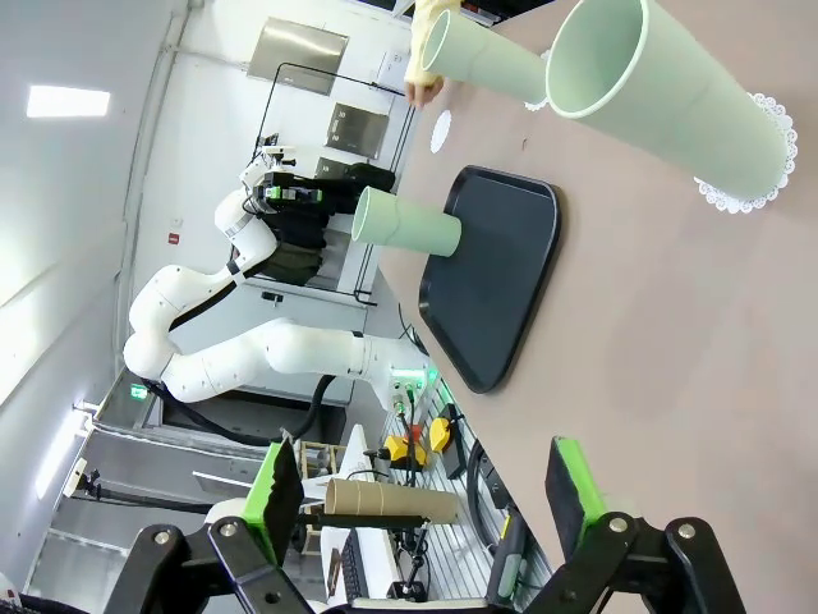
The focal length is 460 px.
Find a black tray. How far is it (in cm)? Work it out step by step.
Position in the image: (481, 293)
Opposite edges: (457, 367), (518, 177)
Span in pixels = √((518 - 457)² + (367 - 177)²) = 200 px
Physical span ≈ 26.4 cm
Distance = focal length · physical span / span in pixels = 460 · 26.4 / 200 = 60.7 cm
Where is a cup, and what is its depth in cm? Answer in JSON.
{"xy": [629, 73], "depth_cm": 17.3}
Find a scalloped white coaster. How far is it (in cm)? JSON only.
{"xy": [729, 204], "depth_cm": 27.1}
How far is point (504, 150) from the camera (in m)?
0.63
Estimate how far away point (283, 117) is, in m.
3.83
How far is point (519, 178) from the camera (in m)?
0.54
